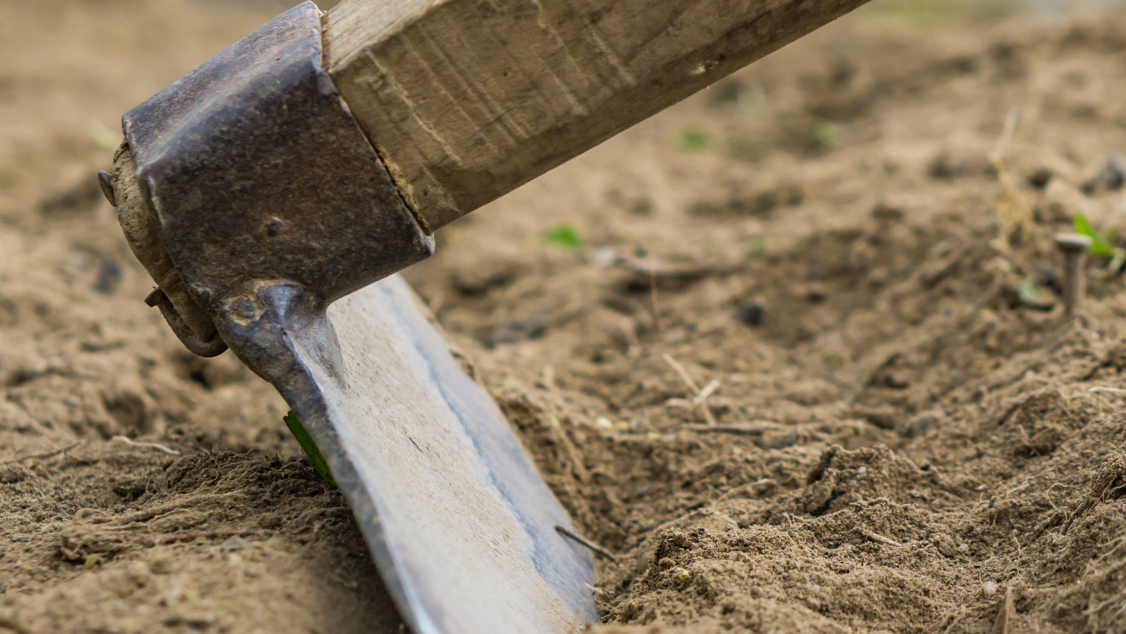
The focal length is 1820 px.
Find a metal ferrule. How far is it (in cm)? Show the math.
Position in the image: (260, 180)
Endpoints: (244, 39), (256, 366)
Size in pixels = sqrt((256 - 244)^2 + (366 - 39)^2) = 327 px
Physical size: about 7.6 cm
Distance from the camera = focal length * physical size / size in pixels = 1820 * 7.6 / 327 = 42.3 cm
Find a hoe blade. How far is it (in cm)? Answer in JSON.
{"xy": [424, 473], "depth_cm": 44.7}
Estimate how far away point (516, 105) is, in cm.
42.1
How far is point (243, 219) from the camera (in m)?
0.421
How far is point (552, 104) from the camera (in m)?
0.421
